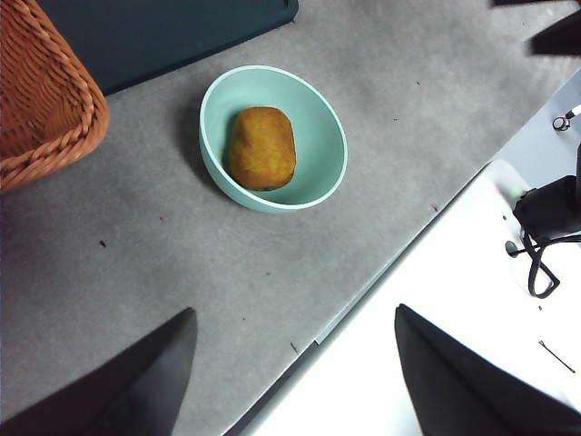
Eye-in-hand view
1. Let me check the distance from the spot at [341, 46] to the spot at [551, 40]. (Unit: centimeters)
I'd say 25.0 centimeters.
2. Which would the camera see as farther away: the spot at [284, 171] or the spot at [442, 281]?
The spot at [442, 281] is the farther one.
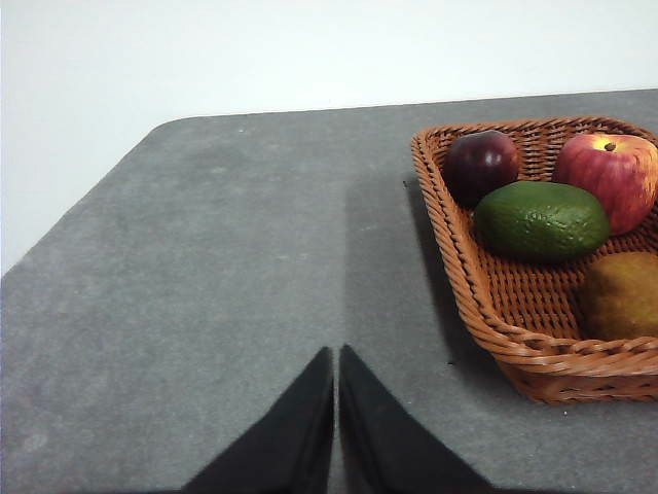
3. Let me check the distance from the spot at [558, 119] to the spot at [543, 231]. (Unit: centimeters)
I'd say 17.4 centimeters.
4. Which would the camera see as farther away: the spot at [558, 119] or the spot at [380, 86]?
The spot at [380, 86] is the farther one.
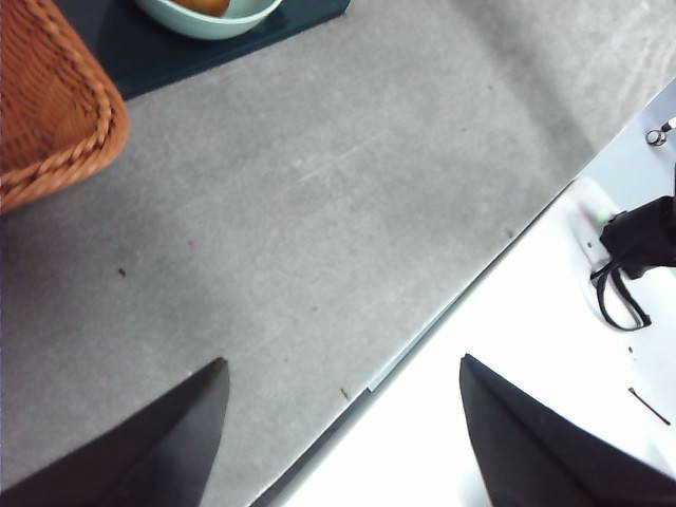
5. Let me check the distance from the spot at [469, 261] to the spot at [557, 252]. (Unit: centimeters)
I'd say 10.6 centimeters.
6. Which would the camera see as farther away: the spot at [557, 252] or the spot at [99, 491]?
The spot at [557, 252] is the farther one.
